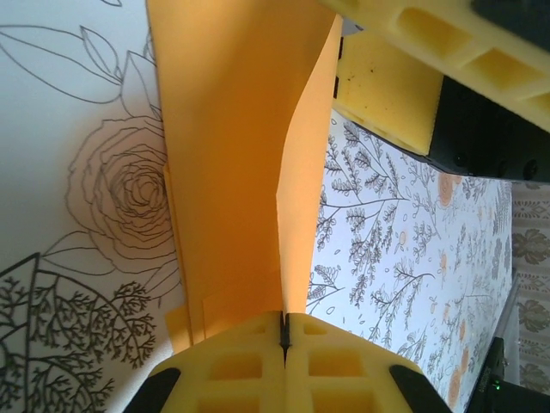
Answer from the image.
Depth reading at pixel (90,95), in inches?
around 3.1 in

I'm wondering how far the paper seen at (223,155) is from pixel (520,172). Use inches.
around 3.8 in

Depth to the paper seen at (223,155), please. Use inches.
around 3.9 in

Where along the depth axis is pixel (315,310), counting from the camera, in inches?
around 5.8 in

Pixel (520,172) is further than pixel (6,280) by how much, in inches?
around 1.6 in

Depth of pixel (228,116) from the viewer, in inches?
around 3.9 in

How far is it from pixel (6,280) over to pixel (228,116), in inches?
around 2.6 in

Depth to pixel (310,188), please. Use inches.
around 4.2 in

